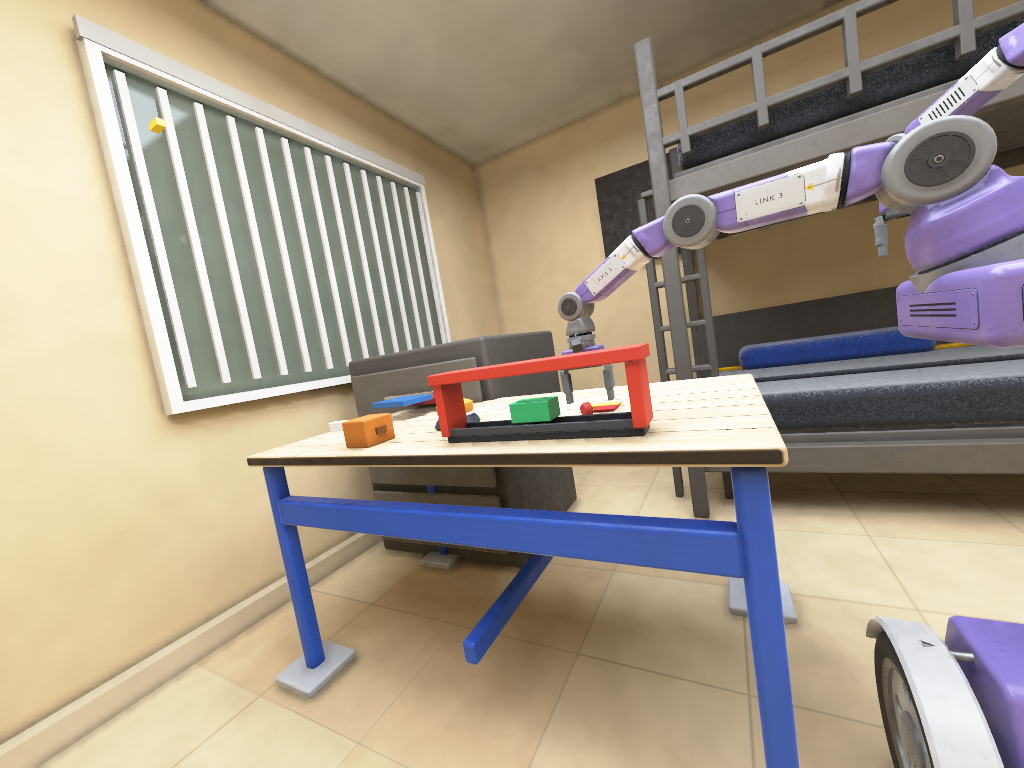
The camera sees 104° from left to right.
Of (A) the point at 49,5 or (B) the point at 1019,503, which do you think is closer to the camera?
(A) the point at 49,5

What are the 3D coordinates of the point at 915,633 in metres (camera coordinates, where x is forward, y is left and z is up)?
(0.676, -0.689, -0.426)

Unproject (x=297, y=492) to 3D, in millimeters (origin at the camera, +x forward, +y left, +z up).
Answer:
(1925, 1043, -528)

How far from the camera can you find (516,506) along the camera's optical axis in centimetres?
172.6

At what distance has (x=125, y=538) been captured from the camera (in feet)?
4.52

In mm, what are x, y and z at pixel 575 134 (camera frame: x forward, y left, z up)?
(3237, -519, 2040)

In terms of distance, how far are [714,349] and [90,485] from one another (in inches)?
100.57

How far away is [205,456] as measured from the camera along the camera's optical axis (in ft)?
5.28

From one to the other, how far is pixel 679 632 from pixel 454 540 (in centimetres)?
83.2

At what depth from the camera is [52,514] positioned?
123.9cm

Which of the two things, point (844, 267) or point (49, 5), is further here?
point (844, 267)

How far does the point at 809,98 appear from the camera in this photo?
155.6 cm

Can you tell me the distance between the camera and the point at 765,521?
60.5 cm

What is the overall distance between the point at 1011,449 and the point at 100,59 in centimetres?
350.4

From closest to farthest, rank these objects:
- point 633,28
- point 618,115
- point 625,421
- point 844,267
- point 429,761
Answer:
point 625,421
point 429,761
point 633,28
point 844,267
point 618,115

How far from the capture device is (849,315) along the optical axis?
250.9 centimetres

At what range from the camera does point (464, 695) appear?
44.24 inches

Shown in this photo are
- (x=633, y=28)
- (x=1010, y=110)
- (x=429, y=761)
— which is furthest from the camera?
(x=633, y=28)

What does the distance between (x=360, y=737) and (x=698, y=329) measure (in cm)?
291.0

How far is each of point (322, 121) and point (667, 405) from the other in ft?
8.22

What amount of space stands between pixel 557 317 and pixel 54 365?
3.00 metres

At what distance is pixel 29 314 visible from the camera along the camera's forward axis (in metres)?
1.24
